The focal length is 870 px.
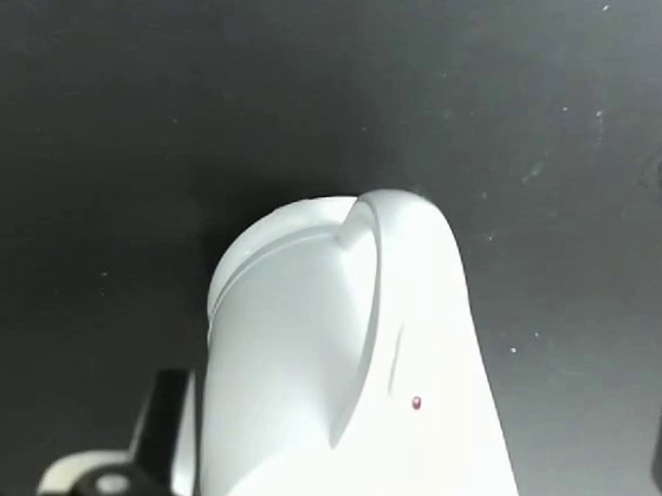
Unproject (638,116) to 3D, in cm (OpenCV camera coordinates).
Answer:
(14.5, -6.2, 42.8)

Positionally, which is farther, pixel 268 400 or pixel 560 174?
pixel 560 174

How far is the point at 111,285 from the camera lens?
454 mm

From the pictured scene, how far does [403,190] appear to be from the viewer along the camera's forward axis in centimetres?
43.8

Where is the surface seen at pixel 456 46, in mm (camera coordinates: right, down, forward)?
(56, -90, 404)

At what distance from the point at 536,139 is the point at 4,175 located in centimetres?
25.9

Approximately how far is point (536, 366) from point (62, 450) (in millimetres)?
286

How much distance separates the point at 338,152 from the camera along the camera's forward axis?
426 millimetres

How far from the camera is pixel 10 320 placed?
460 millimetres

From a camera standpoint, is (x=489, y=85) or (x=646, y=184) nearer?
(x=489, y=85)

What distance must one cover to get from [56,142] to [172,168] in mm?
56

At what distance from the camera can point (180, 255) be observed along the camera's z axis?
1.469 feet

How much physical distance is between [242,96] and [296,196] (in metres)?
0.06

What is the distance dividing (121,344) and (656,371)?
0.31 m

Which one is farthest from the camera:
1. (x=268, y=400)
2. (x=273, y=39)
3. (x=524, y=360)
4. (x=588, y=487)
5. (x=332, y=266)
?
(x=588, y=487)

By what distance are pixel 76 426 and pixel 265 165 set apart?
0.20m

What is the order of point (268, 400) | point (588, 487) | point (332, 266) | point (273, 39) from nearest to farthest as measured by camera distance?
point (268, 400)
point (332, 266)
point (273, 39)
point (588, 487)

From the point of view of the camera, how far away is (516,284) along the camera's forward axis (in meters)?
0.47

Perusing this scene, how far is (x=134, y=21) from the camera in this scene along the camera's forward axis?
15.19 inches

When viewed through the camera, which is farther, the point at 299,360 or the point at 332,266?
the point at 332,266

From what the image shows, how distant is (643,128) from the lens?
1.415 ft

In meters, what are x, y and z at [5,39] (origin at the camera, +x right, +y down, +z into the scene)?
(-0.146, -0.093, 0.385)

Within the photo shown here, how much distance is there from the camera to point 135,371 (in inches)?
19.05
